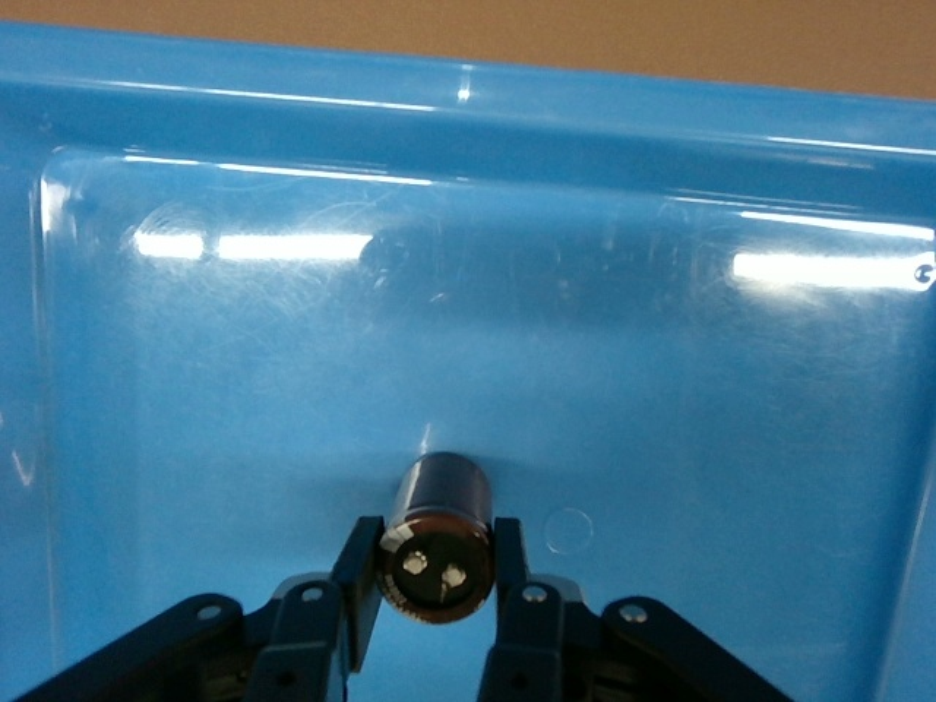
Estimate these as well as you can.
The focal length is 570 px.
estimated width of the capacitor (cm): 3
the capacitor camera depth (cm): 14
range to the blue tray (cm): 17
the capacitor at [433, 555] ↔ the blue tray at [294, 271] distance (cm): 9
